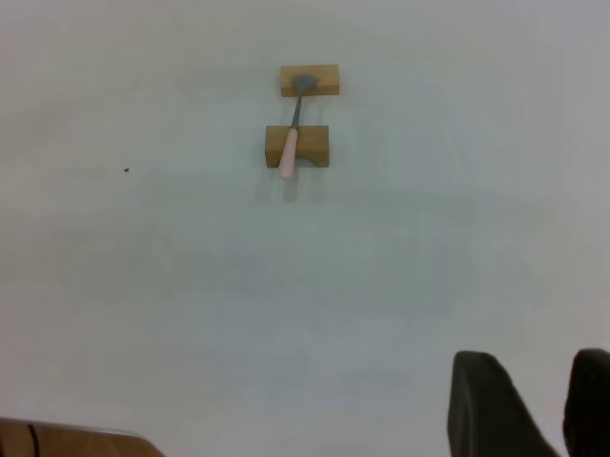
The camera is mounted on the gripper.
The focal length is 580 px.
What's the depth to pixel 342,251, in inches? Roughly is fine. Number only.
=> 21
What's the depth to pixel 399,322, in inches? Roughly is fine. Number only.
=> 19
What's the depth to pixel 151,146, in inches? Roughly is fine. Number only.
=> 23
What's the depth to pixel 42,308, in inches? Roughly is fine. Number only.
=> 20
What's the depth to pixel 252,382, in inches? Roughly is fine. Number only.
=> 18
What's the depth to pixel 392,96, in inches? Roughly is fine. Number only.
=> 24
